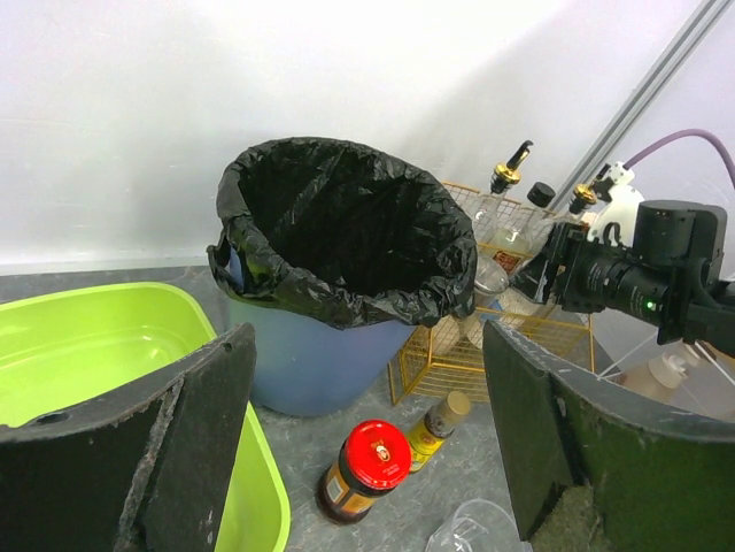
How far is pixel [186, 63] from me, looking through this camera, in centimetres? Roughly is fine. 50 centimetres
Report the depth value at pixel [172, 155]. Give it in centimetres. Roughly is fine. 57 centimetres
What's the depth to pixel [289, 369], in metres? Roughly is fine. 0.46 metres
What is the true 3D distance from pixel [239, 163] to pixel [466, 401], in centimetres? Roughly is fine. 34 centimetres
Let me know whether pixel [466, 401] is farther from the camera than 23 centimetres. yes
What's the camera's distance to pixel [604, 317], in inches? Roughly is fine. 37 inches
